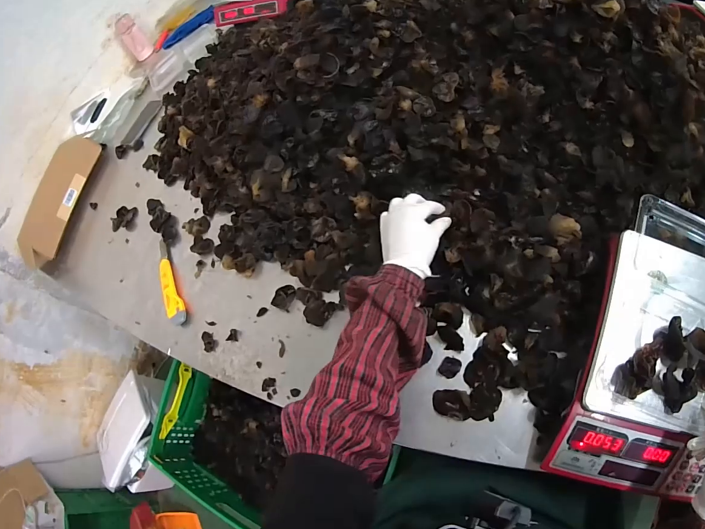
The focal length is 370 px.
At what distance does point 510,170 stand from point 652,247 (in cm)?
23.3

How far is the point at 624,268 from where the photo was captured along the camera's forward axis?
340 millimetres

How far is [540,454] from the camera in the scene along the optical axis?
0.39m

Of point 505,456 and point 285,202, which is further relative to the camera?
point 285,202

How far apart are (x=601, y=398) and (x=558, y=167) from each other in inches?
13.61

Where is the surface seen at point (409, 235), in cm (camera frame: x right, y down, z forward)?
(6.9, -3.5, 44.1)

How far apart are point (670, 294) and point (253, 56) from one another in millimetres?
769

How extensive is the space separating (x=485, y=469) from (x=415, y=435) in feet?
0.36

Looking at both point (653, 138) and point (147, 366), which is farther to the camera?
point (147, 366)

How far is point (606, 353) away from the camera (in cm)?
32.2

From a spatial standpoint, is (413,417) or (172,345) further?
(172,345)

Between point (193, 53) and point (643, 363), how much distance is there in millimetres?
1344

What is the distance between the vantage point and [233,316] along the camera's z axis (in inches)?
23.38

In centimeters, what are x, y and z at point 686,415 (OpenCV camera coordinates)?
(34.9, 17.2, 25.5)

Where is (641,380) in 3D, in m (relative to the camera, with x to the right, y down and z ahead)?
(0.289, 0.125, 0.284)

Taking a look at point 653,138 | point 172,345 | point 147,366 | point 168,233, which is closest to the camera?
point 653,138

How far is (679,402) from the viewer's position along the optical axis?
25.7cm

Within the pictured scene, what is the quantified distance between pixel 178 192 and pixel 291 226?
36.8 centimetres

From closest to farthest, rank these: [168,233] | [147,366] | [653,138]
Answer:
[653,138] < [168,233] < [147,366]

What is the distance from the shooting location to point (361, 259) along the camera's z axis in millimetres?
537

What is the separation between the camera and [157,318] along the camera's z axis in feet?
2.15

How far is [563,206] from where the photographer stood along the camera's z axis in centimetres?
48.4

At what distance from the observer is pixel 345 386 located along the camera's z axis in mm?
361
